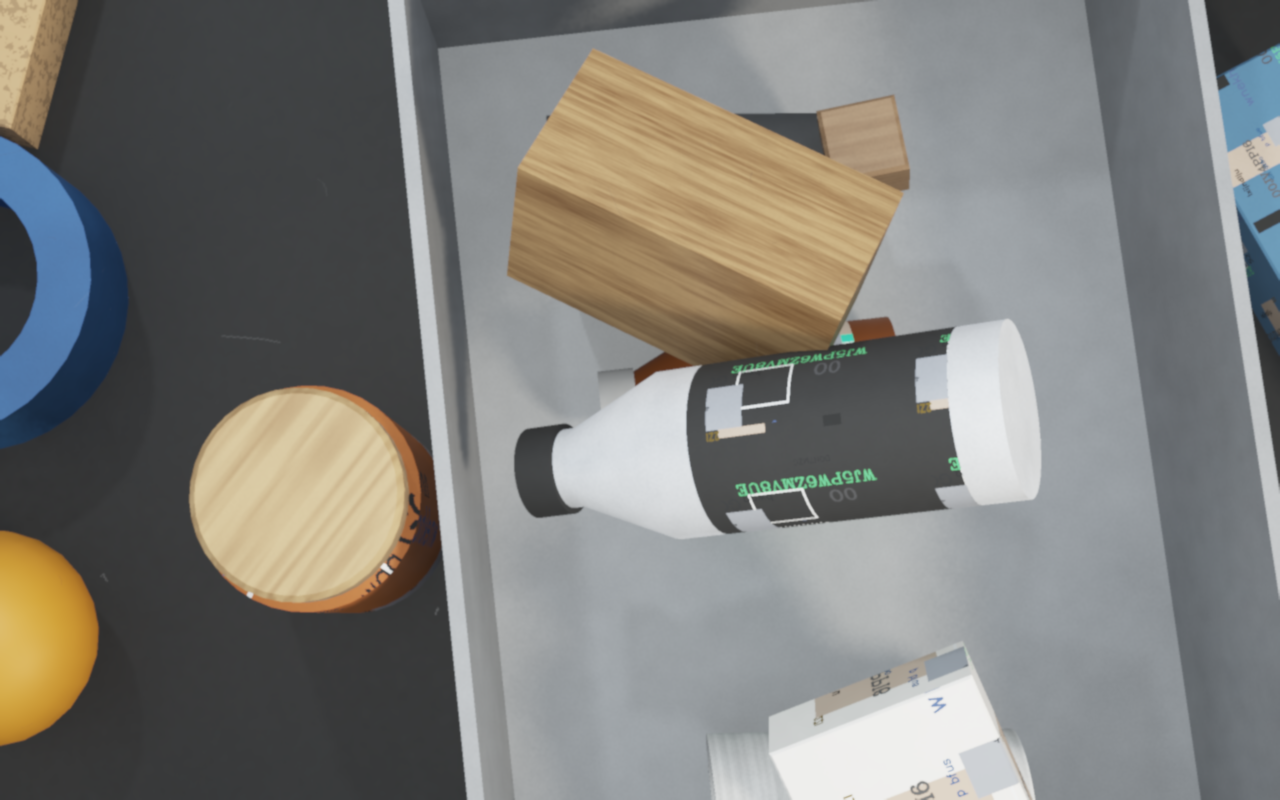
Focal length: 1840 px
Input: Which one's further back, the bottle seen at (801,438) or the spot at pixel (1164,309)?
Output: The spot at pixel (1164,309).
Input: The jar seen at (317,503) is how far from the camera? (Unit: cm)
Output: Approximately 56.9 centimetres.
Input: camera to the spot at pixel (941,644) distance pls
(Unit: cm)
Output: Approximately 68.3 centimetres.
